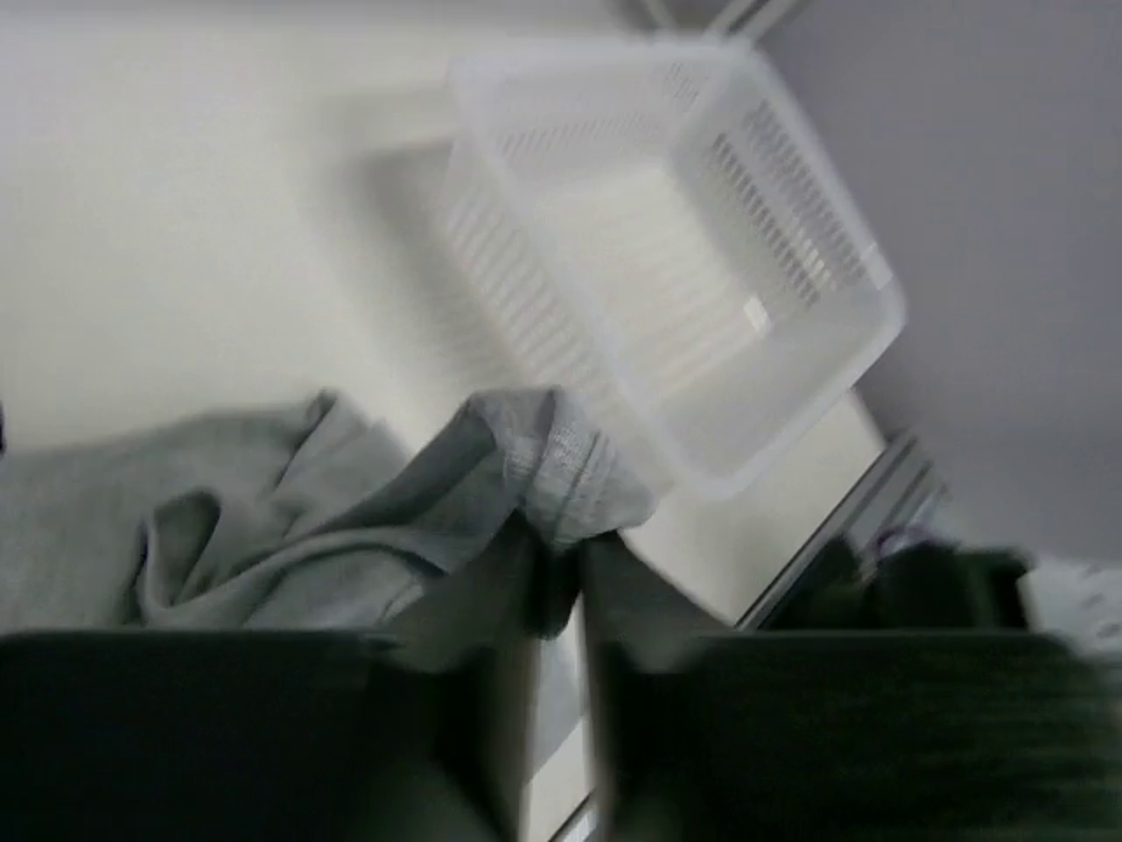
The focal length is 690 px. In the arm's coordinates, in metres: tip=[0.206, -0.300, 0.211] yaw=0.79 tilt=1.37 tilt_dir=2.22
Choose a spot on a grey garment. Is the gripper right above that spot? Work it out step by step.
Grey garment: pixel (274, 518)
Going straight down, the gripper lands at: (557, 511)
Error right in the picture ≈ -0.027 m
Error up in the picture ≈ 0.035 m
Picture right, in the arm's axes = (cos(yaw), sin(yaw)) = (cos(0.79), sin(0.79)) = (0.704, 0.710)
Picture up, in the arm's axes = (-sin(yaw), cos(yaw)) = (-0.710, 0.704)
Move = error right × picture right + error up × picture up = -0.027 × (0.704, 0.710) + 0.035 × (-0.710, 0.704) = (-0.044, 0.005) m
Target = tip + move = (0.206, -0.300) + (-0.044, 0.005) = (0.162, -0.295) m
Length of the move = √((-0.044)² + 0.005²) = 0.044 m
Lined up (within 0.02 m)? 0.044 ≥ 0.02, so no
